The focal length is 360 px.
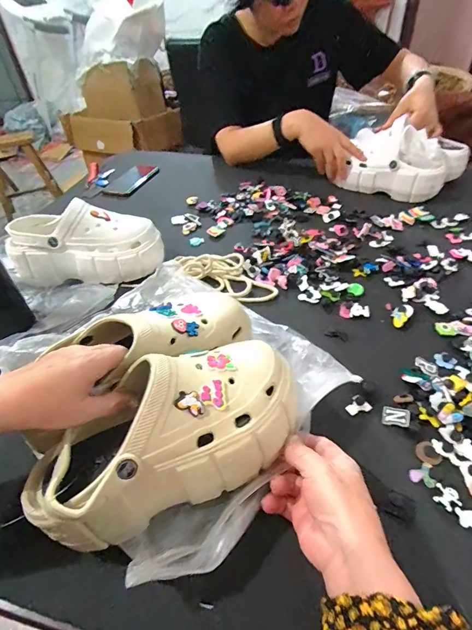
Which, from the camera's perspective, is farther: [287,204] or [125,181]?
[125,181]

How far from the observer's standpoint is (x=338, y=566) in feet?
0.82

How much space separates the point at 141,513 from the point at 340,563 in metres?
0.16

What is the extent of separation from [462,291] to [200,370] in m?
0.44

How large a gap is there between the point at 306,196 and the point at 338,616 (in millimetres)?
702

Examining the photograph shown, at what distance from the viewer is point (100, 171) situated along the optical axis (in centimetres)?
93.3

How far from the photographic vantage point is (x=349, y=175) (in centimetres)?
78.6

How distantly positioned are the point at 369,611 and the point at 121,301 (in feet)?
1.46

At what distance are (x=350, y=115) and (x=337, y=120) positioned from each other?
9.0 cm

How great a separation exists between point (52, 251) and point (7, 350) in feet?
0.72

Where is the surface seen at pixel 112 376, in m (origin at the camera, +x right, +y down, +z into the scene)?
(-0.120, 0.060, 0.350)

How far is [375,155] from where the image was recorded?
749 mm

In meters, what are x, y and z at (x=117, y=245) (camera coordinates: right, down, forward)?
(-0.190, -0.111, 0.577)

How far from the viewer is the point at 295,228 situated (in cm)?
66.0

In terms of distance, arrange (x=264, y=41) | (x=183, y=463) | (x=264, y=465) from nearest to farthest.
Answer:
(x=183, y=463), (x=264, y=465), (x=264, y=41)

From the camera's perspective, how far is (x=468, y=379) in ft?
1.36

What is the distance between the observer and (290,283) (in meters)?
0.57

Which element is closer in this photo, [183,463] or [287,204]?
[183,463]

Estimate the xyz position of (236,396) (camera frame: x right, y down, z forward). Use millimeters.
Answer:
(1, 73, 321)

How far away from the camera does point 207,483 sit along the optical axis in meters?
0.31

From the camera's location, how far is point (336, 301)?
54.2cm

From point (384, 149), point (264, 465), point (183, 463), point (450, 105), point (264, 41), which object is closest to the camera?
point (183, 463)

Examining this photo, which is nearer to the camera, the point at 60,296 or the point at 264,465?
the point at 264,465
